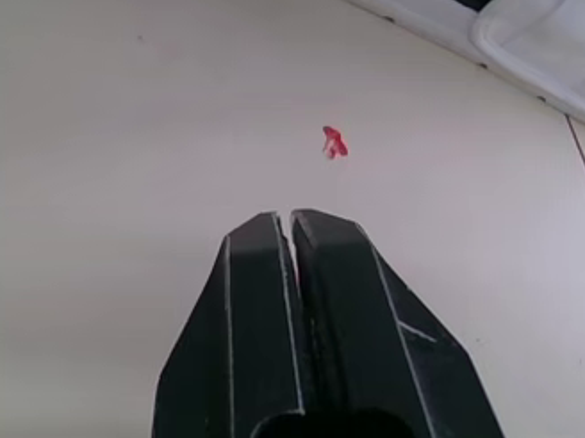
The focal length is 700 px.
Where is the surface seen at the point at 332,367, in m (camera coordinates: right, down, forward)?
(0.004, 0.014, 0.067)

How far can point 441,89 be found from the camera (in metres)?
0.25

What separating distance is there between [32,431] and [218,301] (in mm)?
86

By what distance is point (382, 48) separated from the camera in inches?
9.79

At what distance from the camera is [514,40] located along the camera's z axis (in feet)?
0.88

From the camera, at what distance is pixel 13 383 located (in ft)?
0.46

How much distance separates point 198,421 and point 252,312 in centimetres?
1.3

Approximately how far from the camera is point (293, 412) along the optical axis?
0.06 metres

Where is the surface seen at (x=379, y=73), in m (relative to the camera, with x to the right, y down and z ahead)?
(0.030, -0.050, 0.241)

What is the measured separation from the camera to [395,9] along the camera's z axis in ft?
0.84

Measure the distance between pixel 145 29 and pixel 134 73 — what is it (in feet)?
0.06

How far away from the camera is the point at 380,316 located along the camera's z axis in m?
0.07

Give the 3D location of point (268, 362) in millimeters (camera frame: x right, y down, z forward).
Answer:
(-2, 13, 66)

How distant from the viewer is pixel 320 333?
2.80 inches

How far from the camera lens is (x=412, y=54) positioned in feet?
0.84

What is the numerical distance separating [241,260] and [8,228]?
0.10 metres

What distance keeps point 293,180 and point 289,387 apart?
0.14 meters

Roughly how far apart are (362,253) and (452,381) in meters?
0.02
